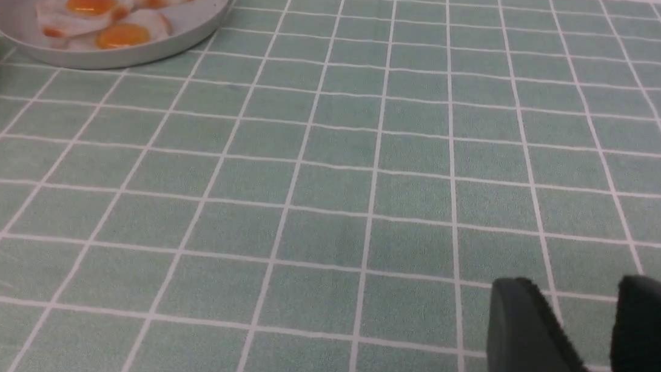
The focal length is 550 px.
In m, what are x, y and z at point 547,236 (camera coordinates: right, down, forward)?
(0.122, 0.028, 0.304)

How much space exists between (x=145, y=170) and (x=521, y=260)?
0.230 meters

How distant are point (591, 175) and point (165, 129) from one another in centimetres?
28.0

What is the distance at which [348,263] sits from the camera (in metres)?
0.292

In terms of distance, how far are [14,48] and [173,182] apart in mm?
228

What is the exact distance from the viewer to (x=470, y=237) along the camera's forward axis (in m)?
0.304

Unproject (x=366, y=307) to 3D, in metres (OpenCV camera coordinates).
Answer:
(0.018, 0.060, 0.272)

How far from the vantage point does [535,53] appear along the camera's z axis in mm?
451

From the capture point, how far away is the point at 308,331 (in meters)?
0.262

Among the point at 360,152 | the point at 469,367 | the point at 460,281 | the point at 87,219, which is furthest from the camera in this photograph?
the point at 360,152

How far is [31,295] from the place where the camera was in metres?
0.280

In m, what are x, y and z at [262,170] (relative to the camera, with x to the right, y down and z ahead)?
(-0.043, -0.010, 0.348)

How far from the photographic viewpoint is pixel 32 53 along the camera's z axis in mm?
428

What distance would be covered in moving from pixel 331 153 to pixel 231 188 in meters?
0.069

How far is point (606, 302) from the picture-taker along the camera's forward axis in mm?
271

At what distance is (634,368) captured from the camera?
101 millimetres

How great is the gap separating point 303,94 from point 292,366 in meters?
0.220

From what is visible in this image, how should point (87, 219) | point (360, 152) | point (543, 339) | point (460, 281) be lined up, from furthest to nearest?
point (360, 152)
point (87, 219)
point (460, 281)
point (543, 339)

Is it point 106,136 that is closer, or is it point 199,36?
point 106,136

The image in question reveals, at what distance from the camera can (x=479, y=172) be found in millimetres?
345

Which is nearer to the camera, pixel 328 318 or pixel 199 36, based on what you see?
pixel 328 318

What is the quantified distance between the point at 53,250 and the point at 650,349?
29.1 cm

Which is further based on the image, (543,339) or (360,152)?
(360,152)
